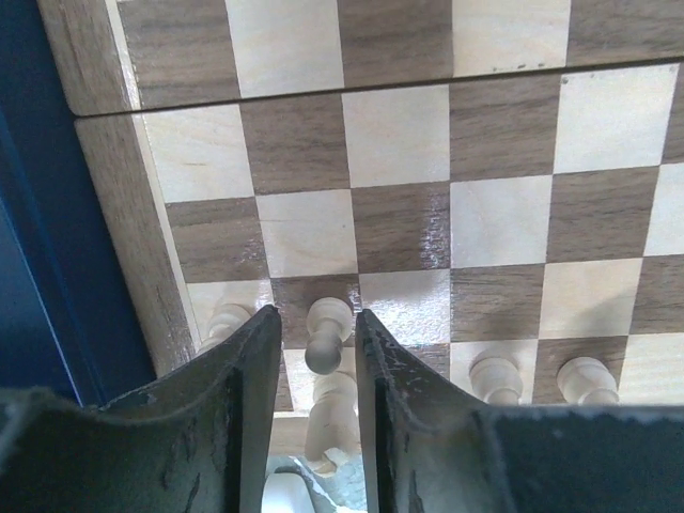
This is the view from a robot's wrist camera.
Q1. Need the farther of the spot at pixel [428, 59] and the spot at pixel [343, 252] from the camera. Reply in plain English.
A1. In this photo, of the spot at pixel [428, 59] and the spot at pixel [343, 252], the more distant one is the spot at pixel [343, 252].

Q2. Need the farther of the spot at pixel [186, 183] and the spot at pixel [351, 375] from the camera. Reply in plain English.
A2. In this photo, of the spot at pixel [186, 183] and the spot at pixel [351, 375], the more distant one is the spot at pixel [351, 375].

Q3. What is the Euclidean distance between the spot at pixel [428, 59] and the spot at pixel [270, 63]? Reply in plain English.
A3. The direct distance between the spot at pixel [428, 59] and the spot at pixel [270, 63] works out to 44 mm.

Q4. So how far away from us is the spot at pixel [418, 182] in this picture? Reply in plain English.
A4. The estimated depth of the spot at pixel [418, 182] from the camera is 143 mm.

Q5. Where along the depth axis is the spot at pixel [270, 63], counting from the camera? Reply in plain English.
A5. The spot at pixel [270, 63] sits 132 mm from the camera.

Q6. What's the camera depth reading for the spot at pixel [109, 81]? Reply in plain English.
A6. The spot at pixel [109, 81] lies at roughly 136 mm from the camera.

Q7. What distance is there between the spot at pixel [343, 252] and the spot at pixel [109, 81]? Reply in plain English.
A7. The distance of the spot at pixel [343, 252] from the spot at pixel [109, 81] is about 88 mm.

